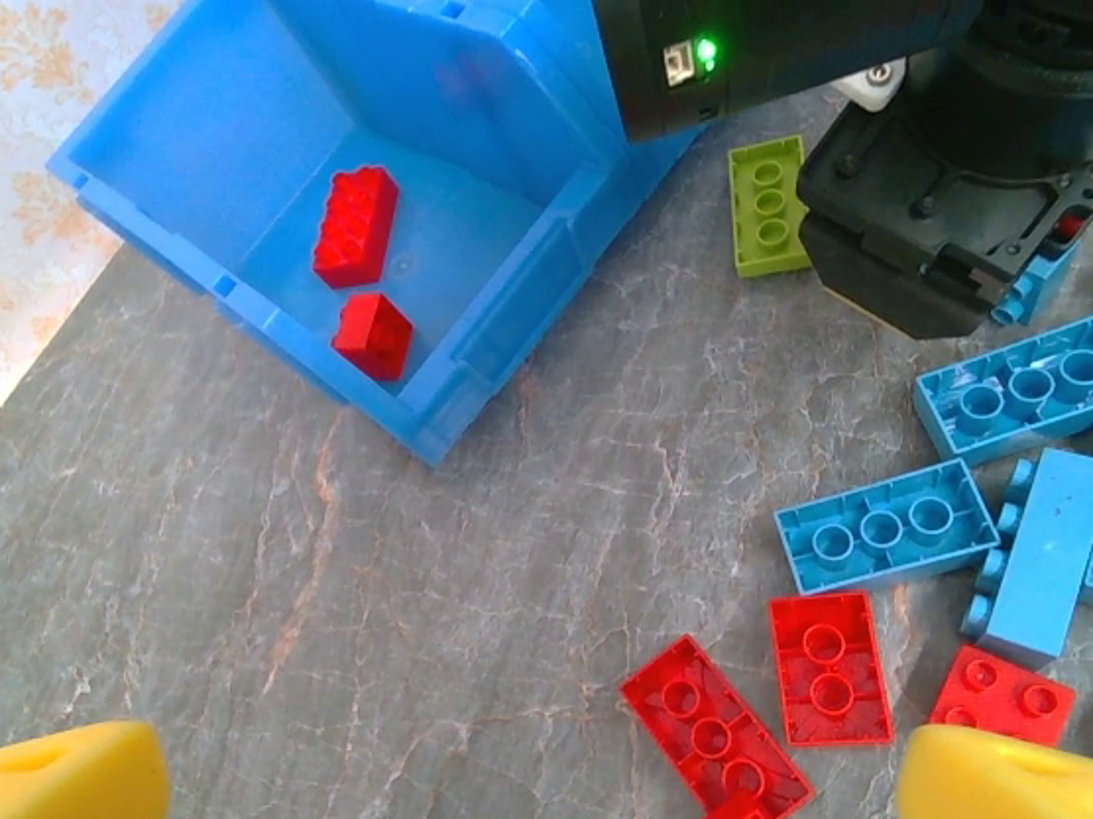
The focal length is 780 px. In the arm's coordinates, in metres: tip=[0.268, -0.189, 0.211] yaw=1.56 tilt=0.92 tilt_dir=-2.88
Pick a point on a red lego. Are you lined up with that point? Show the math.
Red lego: at (710, 735)
Where the gripper would land if lowered vertically: (721, 796)
Error right in the image ≈ -0.003 m
Error up in the image ≈ 0.020 m
Image right, in the arm's axes = (cos(yaw), sin(yaw)) = (cos(1.56), sin(1.56)) = (0.011, 1.000)
Image up, in the arm's axes = (-sin(yaw), cos(yaw)) = (-1.000, 0.011)
Move = error right × image right + error up × image up = -0.003 × (0.011, 1.000) + 0.020 × (-1.000, 0.011) = (-0.020, -0.003) m
Target = tip + move = (0.268, -0.189) + (-0.020, -0.003) = (0.248, -0.192) m
Distance to move = √((-0.020)² + (-0.003)²) = 0.02022 m
Lined up (within 0.02 m)? 0.02022 ≥ 0.02, so no
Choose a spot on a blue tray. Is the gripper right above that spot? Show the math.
Blue tray: at (207, 158)
Where the gripper would land if lowered vertically: (721, 796)
Error right in the image ≈ -0.235 m
Error up in the image ≈ 0.325 m
Image right, in the arm's axes = (cos(yaw), sin(yaw)) = (cos(1.56), sin(1.56)) = (0.011, 1.000)
Image up, in the arm's axes = (-sin(yaw), cos(yaw)) = (-1.000, 0.011)
Move = error right × image right + error up × image up = -0.235 × (0.011, 1.000) + 0.325 × (-1.000, 0.011) = (-0.328, -0.231) m
Target = tip + move = (0.268, -0.189) + (-0.328, -0.231) = (-0.060, -0.420) m
Distance to move = √((-0.328)² + (-0.231)²) = 0.401 m
Lined up (within 0.02 m)? 0.401 ≥ 0.02, so no
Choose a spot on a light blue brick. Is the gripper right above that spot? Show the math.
Light blue brick: at (1029, 584)
Where the gripper would land if lowered vertically: (721, 796)
Error right in the image ≈ 0.097 m
Error up in the image ≈ 0.057 m
Image right, in the arm's axes = (cos(yaw), sin(yaw)) = (cos(1.56), sin(1.56)) = (0.011, 1.000)
Image up, in the arm's axes = (-sin(yaw), cos(yaw)) = (-1.000, 0.011)
Move = error right × image right + error up × image up = 0.097 × (0.011, 1.000) + 0.057 × (-1.000, 0.011) = (-0.056, 0.098) m
Target = tip + move = (0.268, -0.189) + (-0.056, 0.098) = (0.212, -0.091) m
Distance to move = √((-0.056)² + 0.098²) = 0.113 m
Lined up (within 0.02 m)? 0.113 ≥ 0.02, so no
